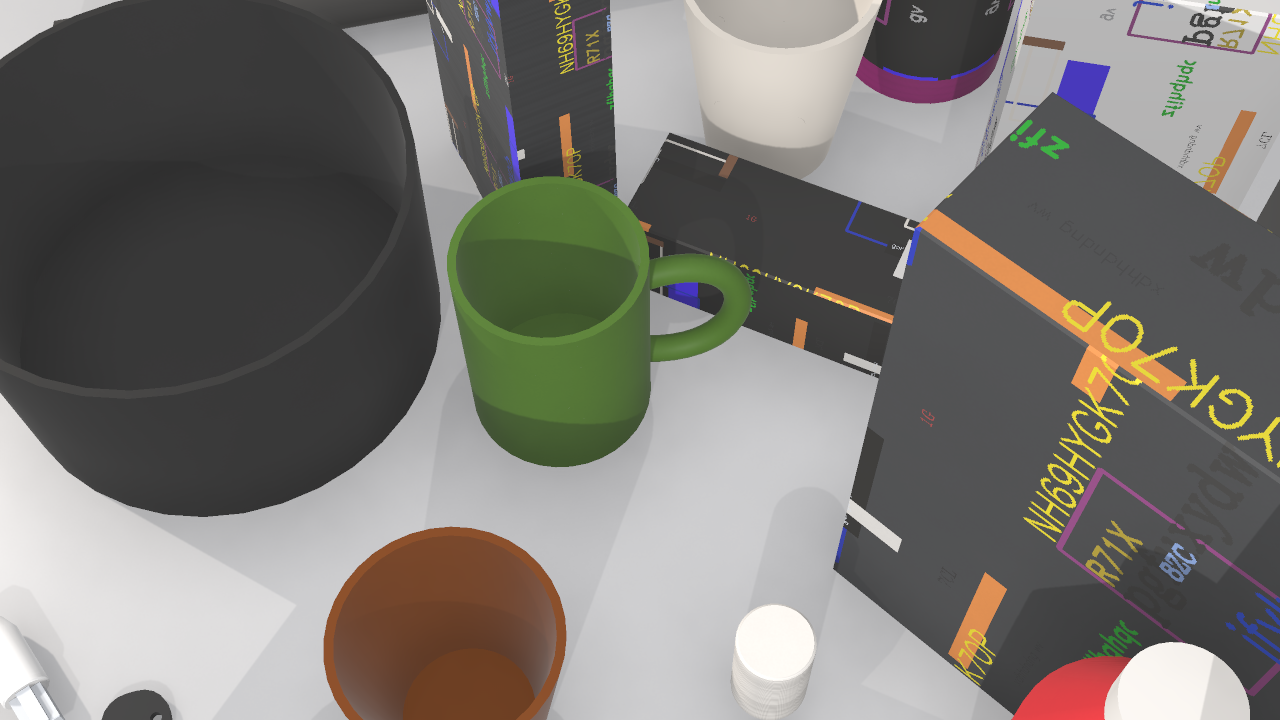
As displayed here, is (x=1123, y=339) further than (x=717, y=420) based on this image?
No

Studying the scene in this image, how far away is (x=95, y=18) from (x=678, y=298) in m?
0.239

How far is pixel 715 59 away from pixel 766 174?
0.048 metres

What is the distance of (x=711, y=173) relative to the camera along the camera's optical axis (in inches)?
24.06

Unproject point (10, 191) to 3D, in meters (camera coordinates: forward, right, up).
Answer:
(0.603, -0.235, 0.063)

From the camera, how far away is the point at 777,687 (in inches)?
20.37

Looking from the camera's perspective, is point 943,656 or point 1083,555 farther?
point 943,656

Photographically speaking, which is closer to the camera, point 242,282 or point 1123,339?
point 1123,339

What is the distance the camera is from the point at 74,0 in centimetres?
71.4

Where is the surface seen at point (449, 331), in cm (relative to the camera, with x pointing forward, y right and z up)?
(62.6, -7.4, 1.1)

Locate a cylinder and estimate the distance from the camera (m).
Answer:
(772, 661), 0.514 m

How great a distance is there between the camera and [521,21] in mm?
500

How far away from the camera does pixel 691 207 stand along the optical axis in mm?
603

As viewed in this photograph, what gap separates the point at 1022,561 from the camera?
1.531 feet

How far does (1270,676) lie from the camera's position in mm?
412

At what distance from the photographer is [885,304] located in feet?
1.907

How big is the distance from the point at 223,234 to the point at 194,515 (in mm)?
122

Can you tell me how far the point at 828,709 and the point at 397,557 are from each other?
0.158 meters
